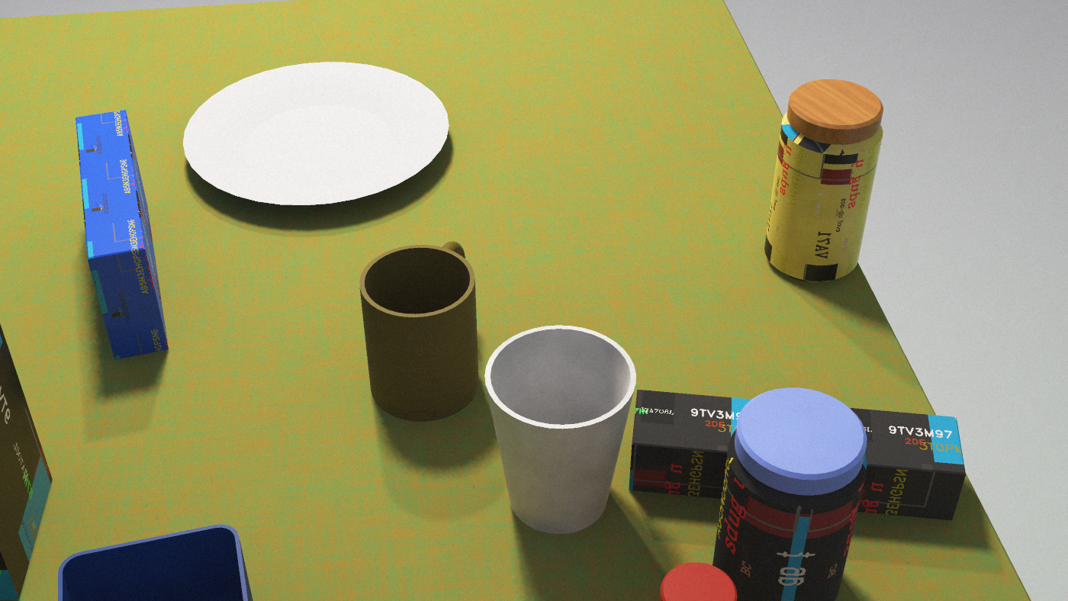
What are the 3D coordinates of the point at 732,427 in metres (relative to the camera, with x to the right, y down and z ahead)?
(0.116, 0.074, 0.783)

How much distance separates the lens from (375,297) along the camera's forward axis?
0.843 m

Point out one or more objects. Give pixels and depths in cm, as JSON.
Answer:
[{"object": "mug", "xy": [421, 346], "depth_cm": 80.3}, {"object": "box", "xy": [119, 236], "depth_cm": 85.0}]

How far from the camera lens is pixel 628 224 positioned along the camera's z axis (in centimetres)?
100.2

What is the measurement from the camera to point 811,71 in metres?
2.650

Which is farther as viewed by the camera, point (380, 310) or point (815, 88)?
point (815, 88)

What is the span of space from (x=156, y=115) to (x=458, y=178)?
271 mm

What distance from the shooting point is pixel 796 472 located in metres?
0.651

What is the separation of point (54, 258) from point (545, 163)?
0.376 meters

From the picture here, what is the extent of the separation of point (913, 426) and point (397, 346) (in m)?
0.307

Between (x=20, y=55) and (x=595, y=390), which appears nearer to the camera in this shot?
(x=595, y=390)

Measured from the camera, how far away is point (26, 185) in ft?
3.416

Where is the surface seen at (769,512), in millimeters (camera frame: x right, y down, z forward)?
(117, 105, 667)

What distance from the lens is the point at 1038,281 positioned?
2.146m

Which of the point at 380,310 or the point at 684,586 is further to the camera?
the point at 380,310

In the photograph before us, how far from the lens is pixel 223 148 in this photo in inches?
41.88

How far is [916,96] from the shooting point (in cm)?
257.8

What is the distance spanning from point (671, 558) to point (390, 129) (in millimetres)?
482
